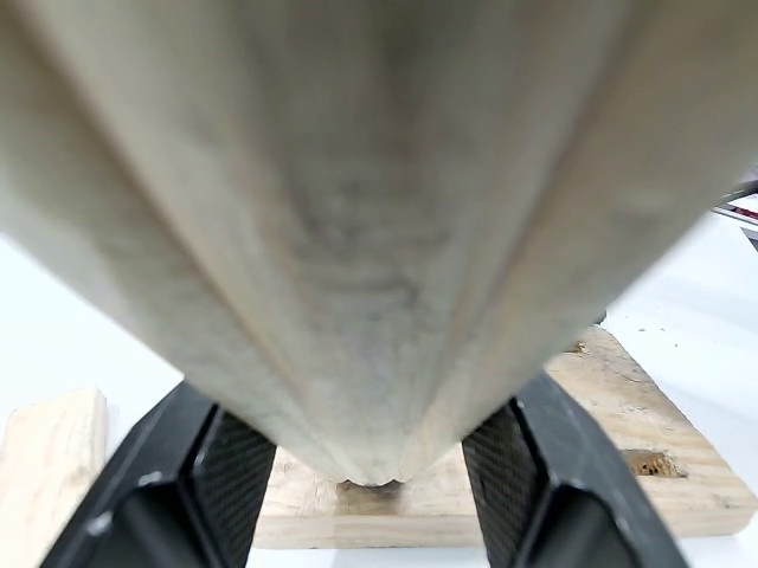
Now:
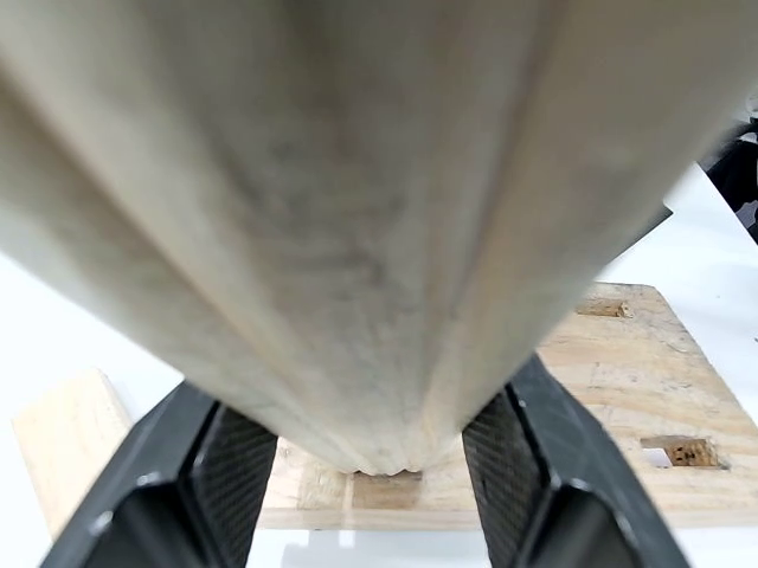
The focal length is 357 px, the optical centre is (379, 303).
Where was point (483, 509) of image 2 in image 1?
on the gripper
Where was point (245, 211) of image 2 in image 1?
moved
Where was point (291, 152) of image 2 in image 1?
moved
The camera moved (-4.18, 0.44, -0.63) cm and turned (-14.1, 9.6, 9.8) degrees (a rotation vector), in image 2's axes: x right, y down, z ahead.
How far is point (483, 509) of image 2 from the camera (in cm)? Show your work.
Same point in image 1: it moves with the camera, so can't triangulate
Depth by eye ≈ 7.1 cm
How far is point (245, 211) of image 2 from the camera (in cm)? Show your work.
Same point in image 1: it moved, so can't triangulate
Depth by eye ≈ 3.7 cm
